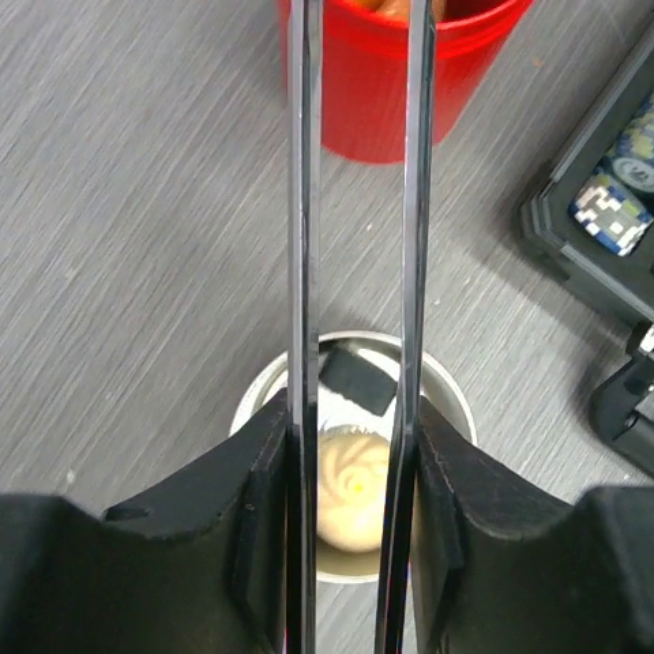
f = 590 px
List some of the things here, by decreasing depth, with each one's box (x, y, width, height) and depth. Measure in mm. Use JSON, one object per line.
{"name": "beige round object", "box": [316, 428, 74, 125], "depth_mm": 292}
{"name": "poker chip", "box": [570, 170, 84, 86], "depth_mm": 284}
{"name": "red cup", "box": [277, 0, 256, 164], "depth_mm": 202}

